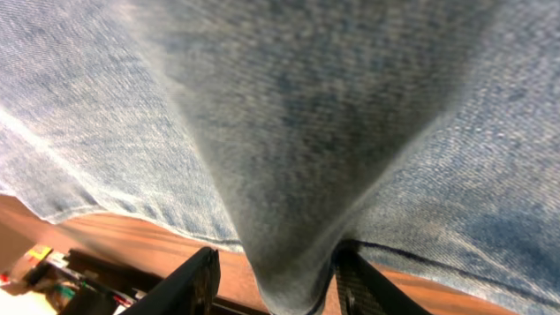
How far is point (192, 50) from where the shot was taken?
59 millimetres

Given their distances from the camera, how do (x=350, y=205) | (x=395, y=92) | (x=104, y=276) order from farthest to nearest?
(x=104, y=276), (x=350, y=205), (x=395, y=92)

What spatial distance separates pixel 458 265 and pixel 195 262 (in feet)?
0.225

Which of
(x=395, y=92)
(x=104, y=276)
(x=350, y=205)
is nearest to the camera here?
(x=395, y=92)

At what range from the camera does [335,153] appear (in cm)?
6.3

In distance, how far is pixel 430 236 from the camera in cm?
7.2

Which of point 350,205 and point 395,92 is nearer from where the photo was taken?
point 395,92

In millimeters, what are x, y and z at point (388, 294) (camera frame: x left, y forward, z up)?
(-24, 63, -30)

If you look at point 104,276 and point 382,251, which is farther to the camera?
point 104,276

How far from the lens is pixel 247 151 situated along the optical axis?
0.069m

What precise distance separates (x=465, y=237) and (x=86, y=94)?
0.114 meters

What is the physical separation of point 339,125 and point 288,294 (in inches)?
2.54

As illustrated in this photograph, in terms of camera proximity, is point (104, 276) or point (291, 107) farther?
point (104, 276)

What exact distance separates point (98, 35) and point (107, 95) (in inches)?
0.76

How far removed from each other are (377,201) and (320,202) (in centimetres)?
1.5

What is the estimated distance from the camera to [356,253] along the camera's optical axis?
85 mm

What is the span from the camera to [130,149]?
9.5cm

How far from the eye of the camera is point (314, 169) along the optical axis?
0.218 ft

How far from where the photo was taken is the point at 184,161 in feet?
0.292

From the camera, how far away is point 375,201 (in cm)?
7.3

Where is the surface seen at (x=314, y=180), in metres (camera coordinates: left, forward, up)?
(-0.008, 0.068, -0.005)

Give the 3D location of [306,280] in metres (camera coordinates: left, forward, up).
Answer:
(-0.009, 0.091, -0.039)
